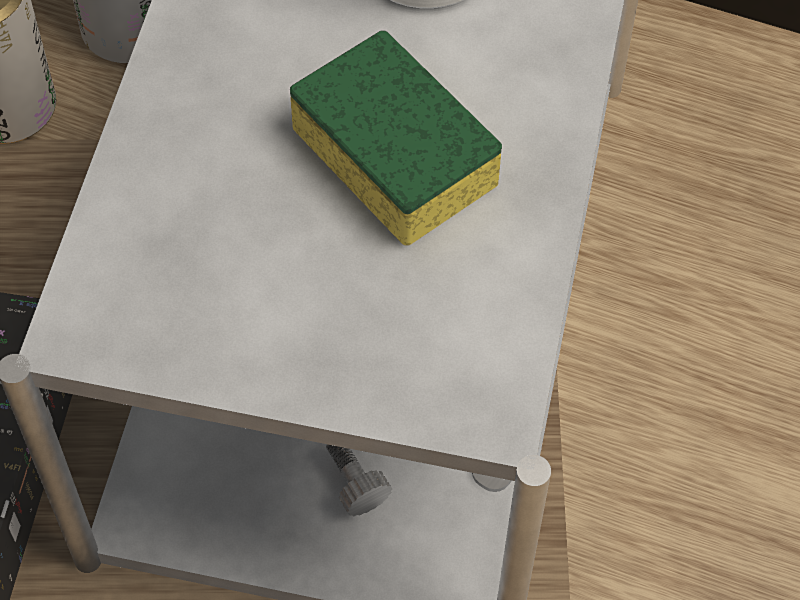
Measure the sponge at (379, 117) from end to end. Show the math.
Physical size ≈ 9.7 cm
Edge pixels: (327, 63), (465, 207)
Size in pixels = sqrt((465 - 327)^2 + (207 - 63)^2) = 199 px
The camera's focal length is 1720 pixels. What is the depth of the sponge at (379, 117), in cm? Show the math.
Depth = focal length * physical size / size in pixels = 1720 * 9.7 / 199 = 83.8 cm
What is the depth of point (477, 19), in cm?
89.4
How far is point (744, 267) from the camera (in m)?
1.087
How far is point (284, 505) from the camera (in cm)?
98.5
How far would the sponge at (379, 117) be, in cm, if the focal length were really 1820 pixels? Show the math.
Depth = focal length * physical size / size in pixels = 1820 * 9.7 / 199 = 88.7 cm
